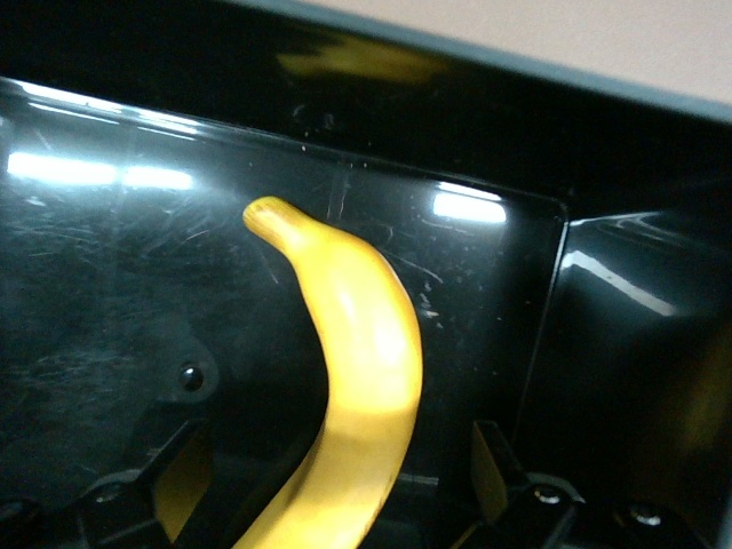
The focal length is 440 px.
Operator: How far must the end effector travel sideways and vertically to aim directly at the single curved yellow banana near <360, 390>?
Robot: Right 0.7 cm and up 2.3 cm
Operator: camera to the single curved yellow banana near <360, 390> distance pls
Robot: 15.7 cm
